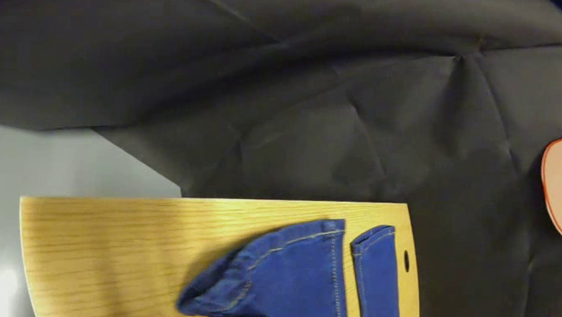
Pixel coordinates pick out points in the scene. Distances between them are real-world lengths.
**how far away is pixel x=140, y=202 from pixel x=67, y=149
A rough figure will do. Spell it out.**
Eight hundred fourteen millimetres

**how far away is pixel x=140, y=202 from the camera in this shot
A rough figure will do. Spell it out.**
One hundred nine millimetres

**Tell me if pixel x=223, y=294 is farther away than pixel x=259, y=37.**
Nope

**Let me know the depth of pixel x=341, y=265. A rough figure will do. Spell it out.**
Two hundred twenty millimetres

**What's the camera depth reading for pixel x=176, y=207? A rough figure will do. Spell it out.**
One hundred twenty-four millimetres

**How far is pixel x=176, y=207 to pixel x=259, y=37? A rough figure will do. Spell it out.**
Four hundred twenty-five millimetres

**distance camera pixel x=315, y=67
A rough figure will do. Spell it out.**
Five hundred eighty-one millimetres

